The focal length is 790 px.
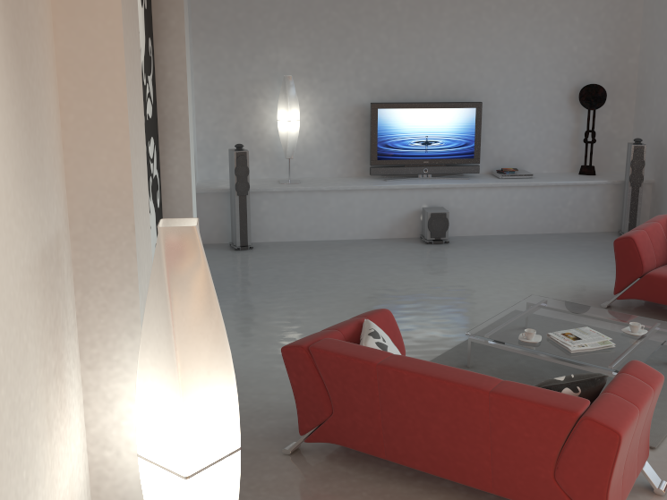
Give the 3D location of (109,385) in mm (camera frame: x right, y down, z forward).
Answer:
(-735, 444, 2639)

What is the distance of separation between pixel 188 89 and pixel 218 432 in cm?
330

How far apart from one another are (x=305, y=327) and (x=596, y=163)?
538 centimetres

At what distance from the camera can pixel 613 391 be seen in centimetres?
367

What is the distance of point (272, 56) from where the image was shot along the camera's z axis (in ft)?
30.6

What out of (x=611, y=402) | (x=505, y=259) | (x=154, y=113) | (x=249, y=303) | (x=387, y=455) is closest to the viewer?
(x=611, y=402)

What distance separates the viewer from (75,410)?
8.29ft

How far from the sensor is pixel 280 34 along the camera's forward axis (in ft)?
30.4

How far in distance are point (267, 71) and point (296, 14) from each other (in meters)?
0.74

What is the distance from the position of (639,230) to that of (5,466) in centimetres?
610

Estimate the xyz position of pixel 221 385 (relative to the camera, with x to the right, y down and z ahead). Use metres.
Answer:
(-0.33, 0.41, 2.39)

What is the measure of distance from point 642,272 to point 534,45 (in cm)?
402

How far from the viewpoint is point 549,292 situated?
7.38 meters

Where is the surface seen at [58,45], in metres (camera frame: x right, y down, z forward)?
(-0.81, -0.61, 2.35)

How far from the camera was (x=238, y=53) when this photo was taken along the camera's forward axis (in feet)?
30.4

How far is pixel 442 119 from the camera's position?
9.49 meters

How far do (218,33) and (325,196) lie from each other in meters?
2.26

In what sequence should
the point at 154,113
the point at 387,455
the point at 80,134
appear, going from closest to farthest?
the point at 80,134 < the point at 387,455 < the point at 154,113

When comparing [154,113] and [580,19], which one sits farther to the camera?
[580,19]

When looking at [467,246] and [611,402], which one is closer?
[611,402]

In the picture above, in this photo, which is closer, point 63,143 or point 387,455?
point 63,143

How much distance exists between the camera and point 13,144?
1.91 metres

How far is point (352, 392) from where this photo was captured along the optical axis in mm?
4098
